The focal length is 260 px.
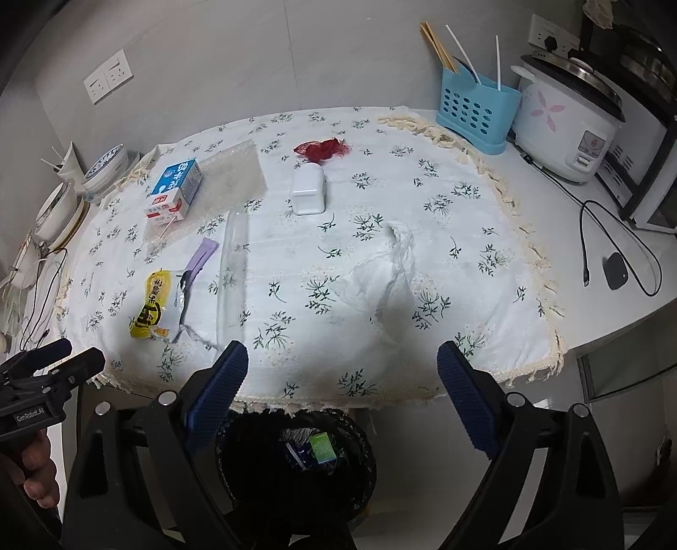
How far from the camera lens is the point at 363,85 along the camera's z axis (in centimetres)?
44.8

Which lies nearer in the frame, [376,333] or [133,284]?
[376,333]

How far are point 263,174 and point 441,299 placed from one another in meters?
0.32

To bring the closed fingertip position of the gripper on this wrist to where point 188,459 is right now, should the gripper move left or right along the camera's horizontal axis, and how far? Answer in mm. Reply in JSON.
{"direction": "left", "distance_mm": 40}

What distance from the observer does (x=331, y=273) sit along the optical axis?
281mm

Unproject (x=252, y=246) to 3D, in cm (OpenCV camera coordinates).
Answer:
(-11.4, -3.6, 30.7)

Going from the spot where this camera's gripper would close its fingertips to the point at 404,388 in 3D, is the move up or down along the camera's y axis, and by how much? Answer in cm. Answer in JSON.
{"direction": "down", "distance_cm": 6.5}

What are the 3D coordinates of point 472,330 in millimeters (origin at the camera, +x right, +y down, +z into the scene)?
(128, 55, 236)

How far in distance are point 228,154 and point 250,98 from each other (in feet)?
0.53

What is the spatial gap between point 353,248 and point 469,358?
172mm

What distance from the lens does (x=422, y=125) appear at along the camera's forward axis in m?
0.41

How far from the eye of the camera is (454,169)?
0.37m

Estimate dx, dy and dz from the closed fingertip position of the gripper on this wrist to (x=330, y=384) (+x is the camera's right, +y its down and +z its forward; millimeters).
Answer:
(-14, 60, 89)

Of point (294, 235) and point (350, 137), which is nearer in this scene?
point (294, 235)

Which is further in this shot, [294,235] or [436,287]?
[294,235]

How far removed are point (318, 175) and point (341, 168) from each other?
7.9 cm

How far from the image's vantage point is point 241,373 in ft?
0.32

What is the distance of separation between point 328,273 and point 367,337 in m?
0.08

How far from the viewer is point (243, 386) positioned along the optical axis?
8.66 inches

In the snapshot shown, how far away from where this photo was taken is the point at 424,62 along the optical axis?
15.43 inches

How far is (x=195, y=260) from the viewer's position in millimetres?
295

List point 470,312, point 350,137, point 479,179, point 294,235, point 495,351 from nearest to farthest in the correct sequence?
1. point 495,351
2. point 470,312
3. point 294,235
4. point 479,179
5. point 350,137

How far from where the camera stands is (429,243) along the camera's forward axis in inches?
11.57

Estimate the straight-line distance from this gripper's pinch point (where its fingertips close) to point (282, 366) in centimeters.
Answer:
12.6

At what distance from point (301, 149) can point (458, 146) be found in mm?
273

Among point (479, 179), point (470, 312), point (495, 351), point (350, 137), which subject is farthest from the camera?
point (350, 137)

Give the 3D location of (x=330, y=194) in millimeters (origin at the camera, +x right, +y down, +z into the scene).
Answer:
(-20, -111, 344)
